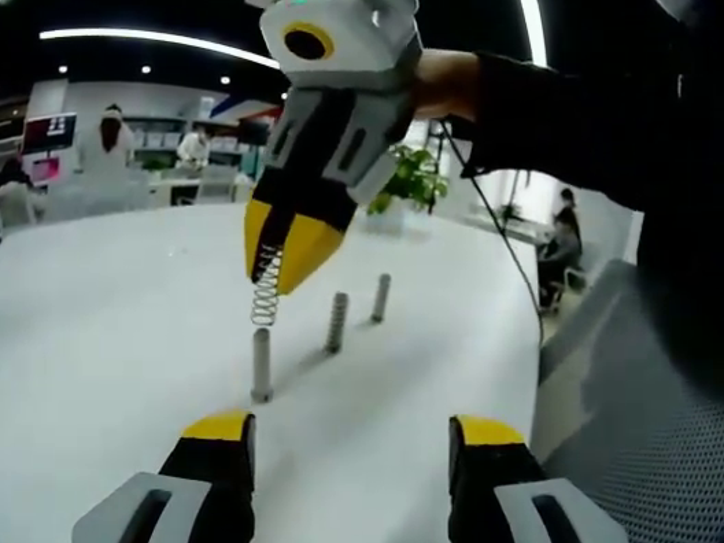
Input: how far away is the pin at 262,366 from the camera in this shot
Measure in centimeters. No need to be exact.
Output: 18
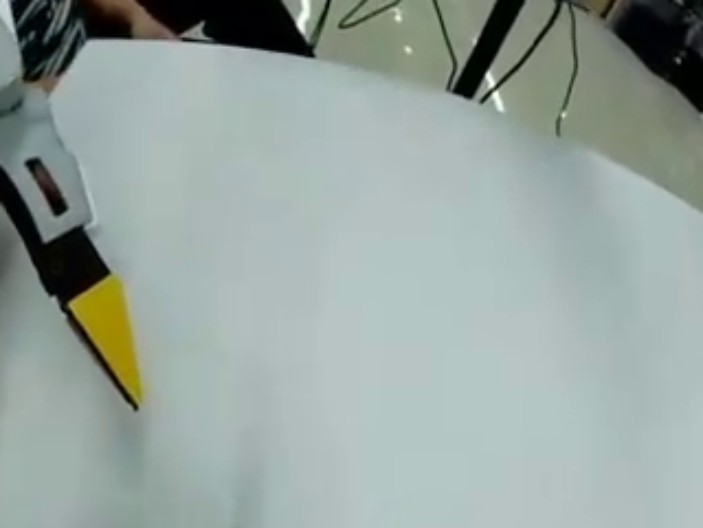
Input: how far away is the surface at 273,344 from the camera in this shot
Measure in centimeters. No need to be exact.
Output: 24
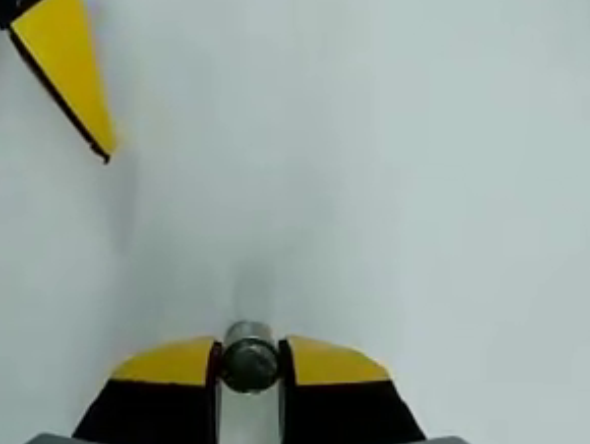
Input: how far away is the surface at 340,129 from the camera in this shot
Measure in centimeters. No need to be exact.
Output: 18
